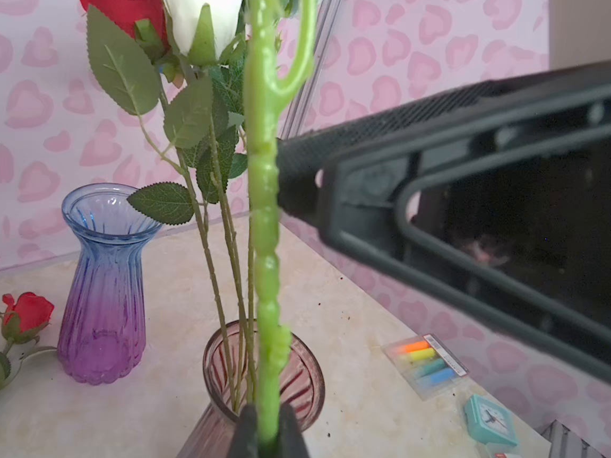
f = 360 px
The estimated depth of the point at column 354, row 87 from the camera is 800 millimetres.
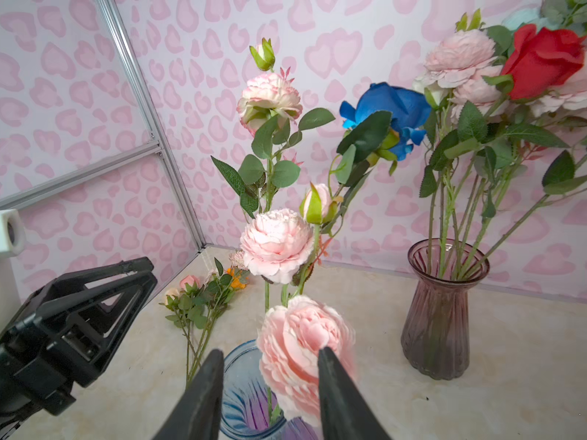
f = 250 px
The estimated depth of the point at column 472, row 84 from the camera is 317 millimetres.
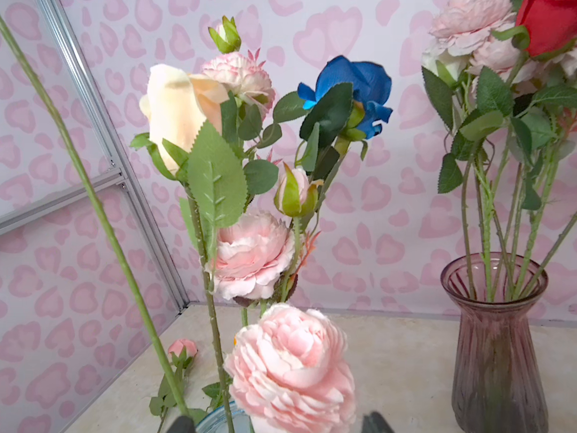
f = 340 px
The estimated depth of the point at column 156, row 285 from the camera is 960 millimetres.
